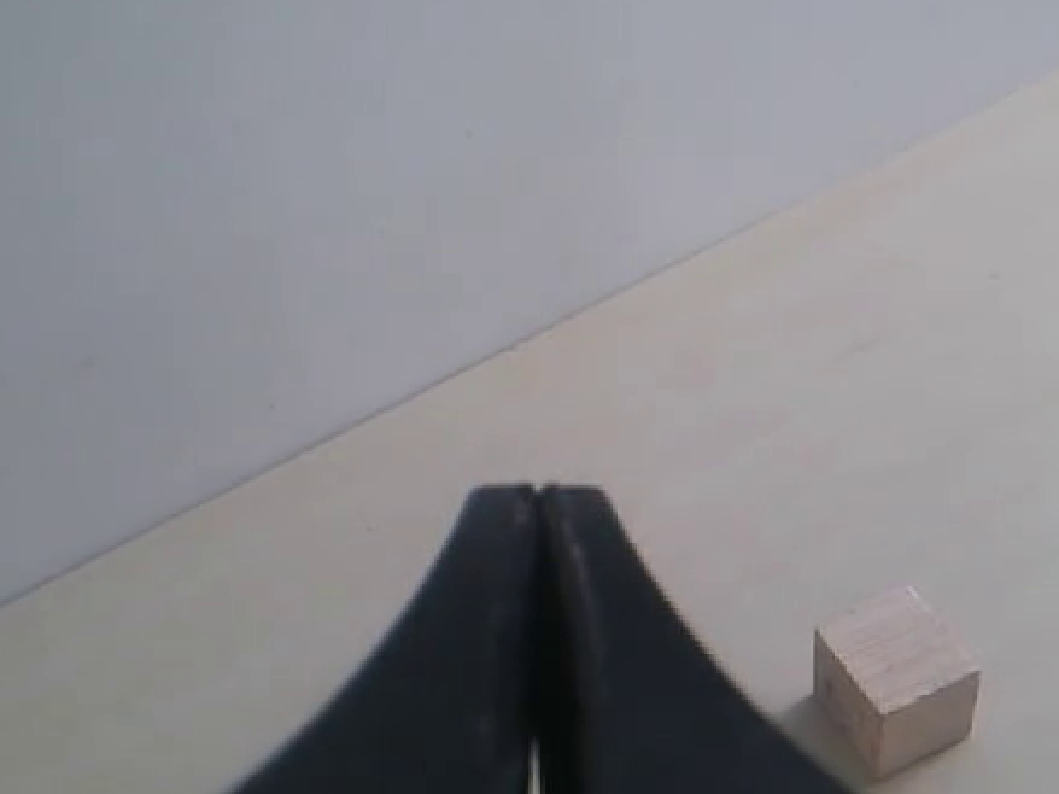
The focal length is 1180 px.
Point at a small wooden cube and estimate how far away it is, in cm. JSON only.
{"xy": [896, 679], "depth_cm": 50.4}
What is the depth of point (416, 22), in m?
0.63
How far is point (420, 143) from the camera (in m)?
0.66
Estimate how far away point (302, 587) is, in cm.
64.0
